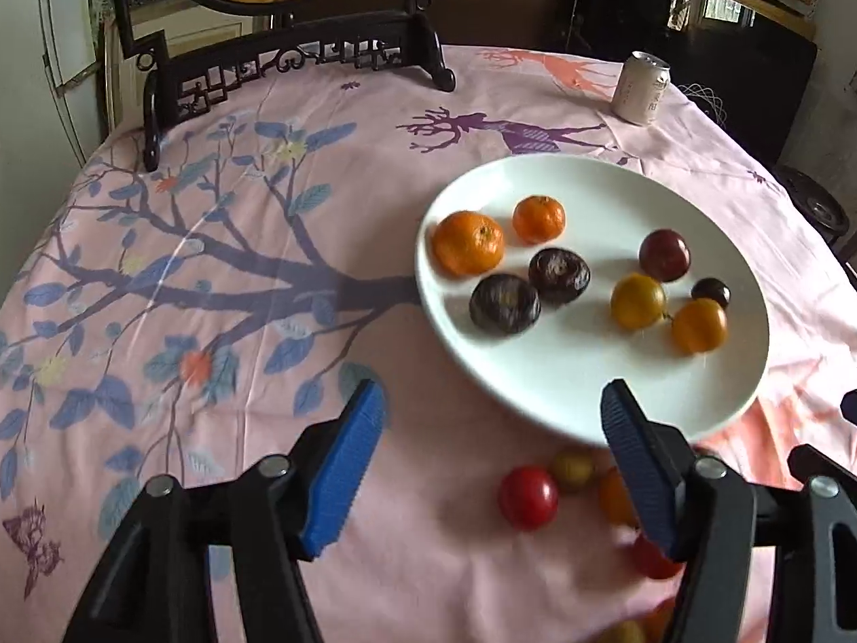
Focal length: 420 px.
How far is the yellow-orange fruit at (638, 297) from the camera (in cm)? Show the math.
Real size ≈ 3.7 cm
Endpoints: (638, 273), (638, 331)
Size in pixels = 331 - 273 = 58 px
Depth = focal length · real size / size in pixels = 420 · 3.7 / 58 = 26.8 cm
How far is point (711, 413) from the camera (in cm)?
21.2
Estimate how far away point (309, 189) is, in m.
0.324
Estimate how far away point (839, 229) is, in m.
1.019
